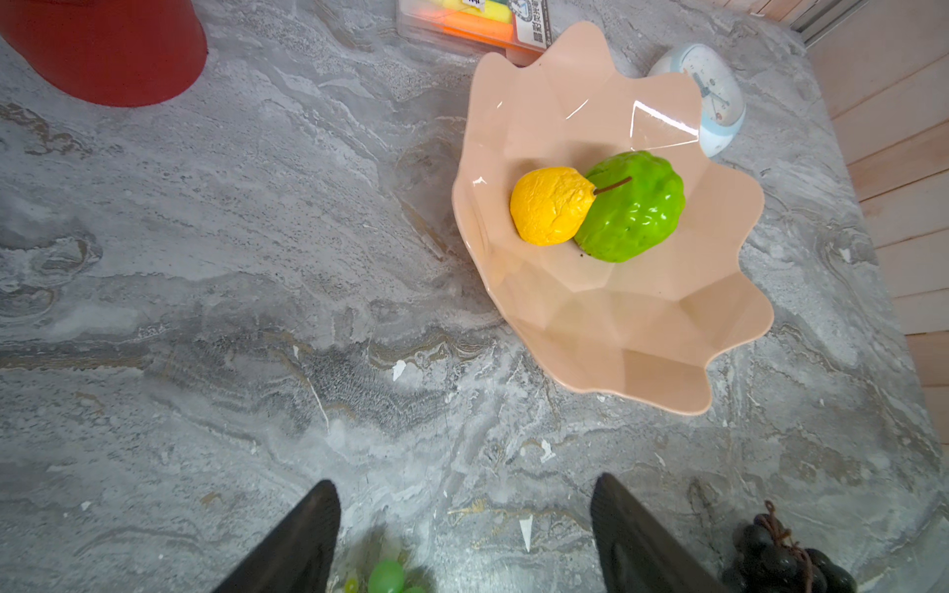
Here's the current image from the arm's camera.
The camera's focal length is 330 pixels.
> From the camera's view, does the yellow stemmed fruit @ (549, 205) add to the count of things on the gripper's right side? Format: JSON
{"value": "yes"}
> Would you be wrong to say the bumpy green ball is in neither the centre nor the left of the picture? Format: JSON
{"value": "no"}
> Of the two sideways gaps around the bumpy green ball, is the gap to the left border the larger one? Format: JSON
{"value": "yes"}
